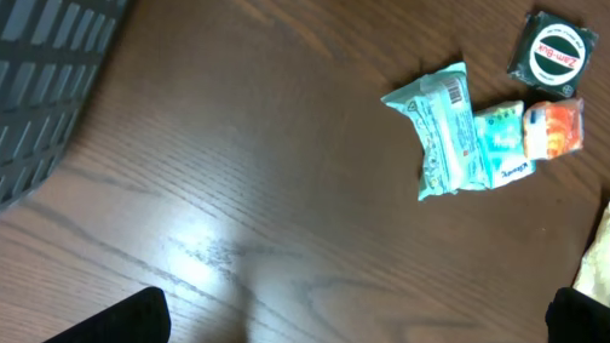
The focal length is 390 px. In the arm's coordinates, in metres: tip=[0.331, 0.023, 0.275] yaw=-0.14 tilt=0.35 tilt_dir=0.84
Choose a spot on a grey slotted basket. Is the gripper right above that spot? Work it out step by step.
Grey slotted basket: pixel (46, 0)
Going straight down, the gripper lands at: (294, 158)
Offset right in the image ≈ -0.130 m
Offset up in the image ≈ 0.102 m
Image right, in the arm's axes = (cos(yaw), sin(yaw)) = (cos(-0.14), sin(-0.14)) = (0.990, -0.140)
Image up, in the arm's axes = (-sin(yaw), cos(yaw)) = (0.140, 0.990)
Move = offset right × image right + offset up × image up = -0.130 × (0.990, -0.140) + 0.102 × (0.140, 0.990) = (-0.114, 0.119) m
New position = tip + move = (0.331, 0.023) + (-0.114, 0.119) = (0.217, 0.142) m
Length of the move = √((-0.114)² + 0.119²) = 0.165 m
Lined up (within 0.02 m)? 0.165 ≥ 0.02, so no
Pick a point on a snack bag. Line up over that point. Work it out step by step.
Snack bag: pixel (552, 118)
Going straight down, the gripper lands at: (294, 158)
Offset right in the image ≈ 0.231 m
Offset up in the image ≈ 0.040 m
Image right, in the arm's axes = (cos(yaw), sin(yaw)) = (cos(-0.14), sin(-0.14)) = (0.990, -0.140)
Image up, in the arm's axes = (-sin(yaw), cos(yaw)) = (0.140, 0.990)
Move = offset right × image right + offset up × image up = 0.231 × (0.990, -0.140) + 0.040 × (0.140, 0.990) = (0.234, 0.007) m
New position = tip + move = (0.331, 0.023) + (0.234, 0.007) = (0.565, 0.030) m
Length of the move = √(0.234² + 0.007²) = 0.234 m
Lined up to begin with (within 0.02 m)? 0.234 ≥ 0.02, so no
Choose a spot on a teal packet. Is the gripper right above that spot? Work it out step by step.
Teal packet: pixel (431, 99)
Going straight down, the gripper lands at: (294, 158)
Offset right in the image ≈ 0.119 m
Offset up in the image ≈ 0.054 m
Image right, in the arm's axes = (cos(yaw), sin(yaw)) = (cos(-0.14), sin(-0.14)) = (0.990, -0.140)
Image up, in the arm's axes = (-sin(yaw), cos(yaw)) = (0.140, 0.990)
Move = offset right × image right + offset up × image up = 0.119 × (0.990, -0.140) + 0.054 × (0.140, 0.990) = (0.125, 0.037) m
New position = tip + move = (0.331, 0.023) + (0.125, 0.037) = (0.456, 0.060) m
Length of the move = √(0.125² + 0.037²) = 0.130 m
Lined up (within 0.02 m)? 0.130 ≥ 0.02, so no
